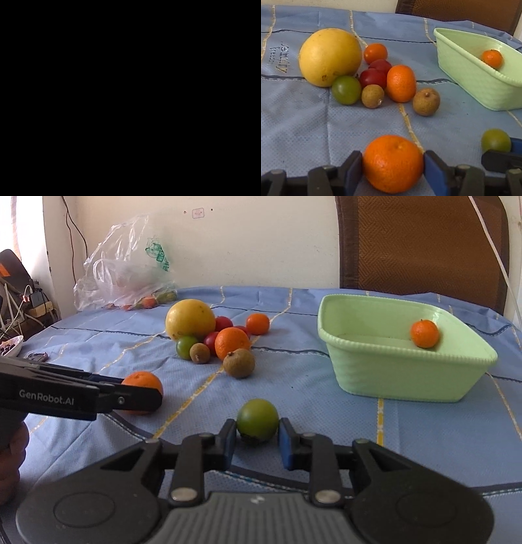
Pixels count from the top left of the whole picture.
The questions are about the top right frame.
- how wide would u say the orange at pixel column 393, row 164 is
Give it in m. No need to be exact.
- 0.04 m
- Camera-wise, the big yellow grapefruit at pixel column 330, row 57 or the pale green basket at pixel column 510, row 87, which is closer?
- the big yellow grapefruit
